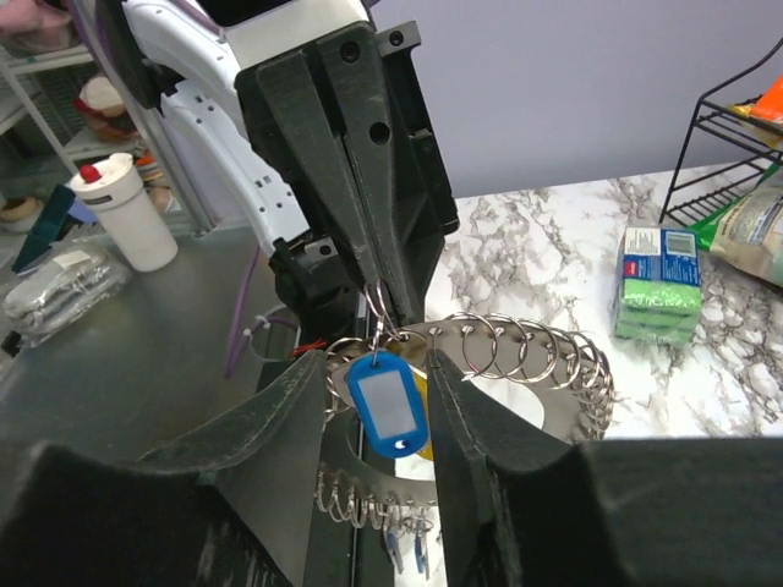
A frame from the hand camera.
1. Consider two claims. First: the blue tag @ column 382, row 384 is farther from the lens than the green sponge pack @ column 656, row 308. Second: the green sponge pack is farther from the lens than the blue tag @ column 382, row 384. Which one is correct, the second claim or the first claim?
The second claim.
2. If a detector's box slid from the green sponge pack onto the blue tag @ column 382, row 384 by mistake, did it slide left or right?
Left.
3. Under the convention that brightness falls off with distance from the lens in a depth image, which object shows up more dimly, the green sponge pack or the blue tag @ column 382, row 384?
The green sponge pack.
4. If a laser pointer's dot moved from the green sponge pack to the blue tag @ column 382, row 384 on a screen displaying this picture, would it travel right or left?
Left.
